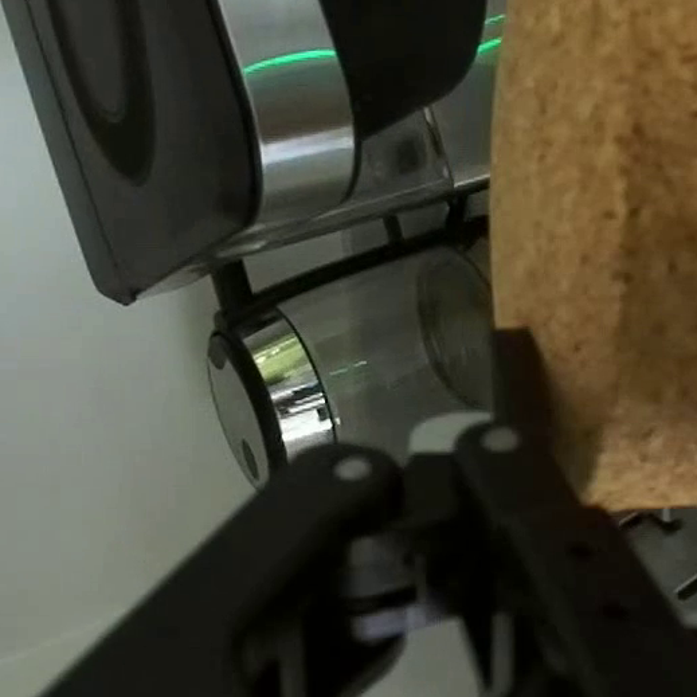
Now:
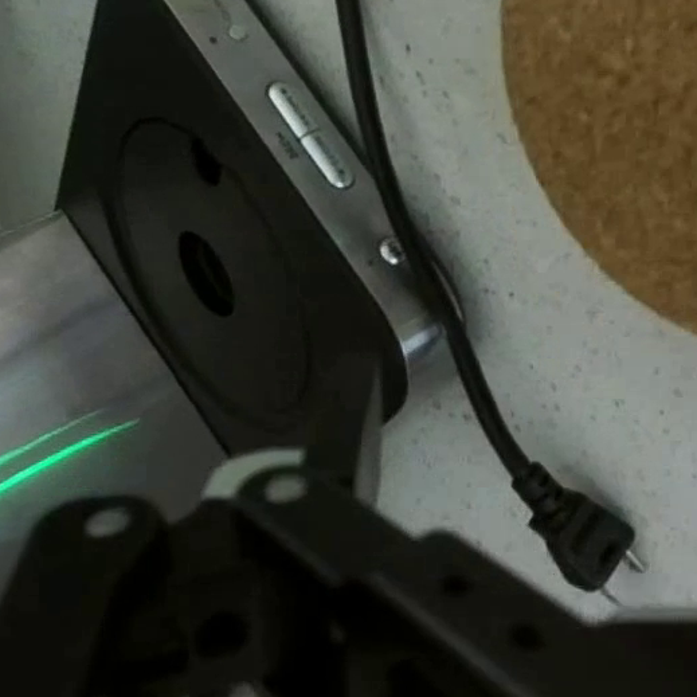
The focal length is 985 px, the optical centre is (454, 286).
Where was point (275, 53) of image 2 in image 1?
out of view
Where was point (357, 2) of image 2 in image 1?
out of view
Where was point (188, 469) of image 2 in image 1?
hidden
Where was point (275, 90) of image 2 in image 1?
out of view
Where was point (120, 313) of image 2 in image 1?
out of view
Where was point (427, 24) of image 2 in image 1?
out of view
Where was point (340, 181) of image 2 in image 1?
out of view
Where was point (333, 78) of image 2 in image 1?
out of view
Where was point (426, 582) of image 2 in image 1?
on the gripper
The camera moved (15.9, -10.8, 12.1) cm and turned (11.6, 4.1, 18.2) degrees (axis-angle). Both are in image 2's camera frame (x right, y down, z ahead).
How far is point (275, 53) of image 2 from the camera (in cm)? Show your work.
In image 1: out of view, so can't triangulate
Depth ~ 32.4 cm
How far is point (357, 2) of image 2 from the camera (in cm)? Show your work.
In image 1: out of view, so can't triangulate
Depth ~ 29.7 cm
